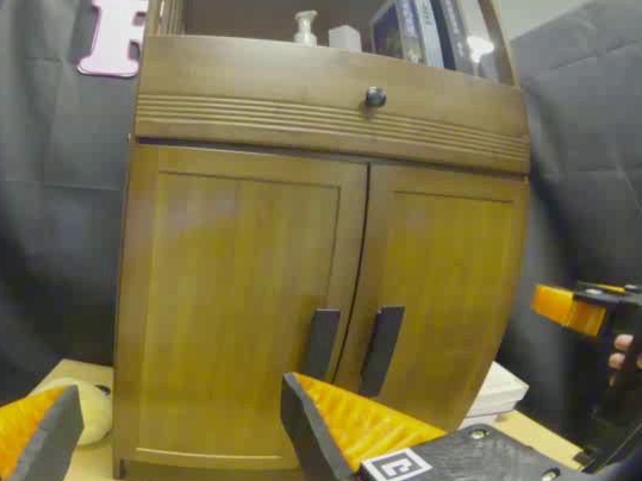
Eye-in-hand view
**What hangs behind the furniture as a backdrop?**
Dark, creased sheets

**Less than 900 millimeters from the camera: is that where the round knob at <374, 97> is?**
Yes

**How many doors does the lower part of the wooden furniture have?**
Two doors

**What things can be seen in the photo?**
A brown wooden cabinet with books and a pump bottle in its upper part, a pink-edged letter on the backdrop, a round yellowish object, and grippers with orange pads, one with a hand by it.

**Has the wooden shoe cabinet at <322, 118> got more than 900 millimeters of space between it and the camera?**
No

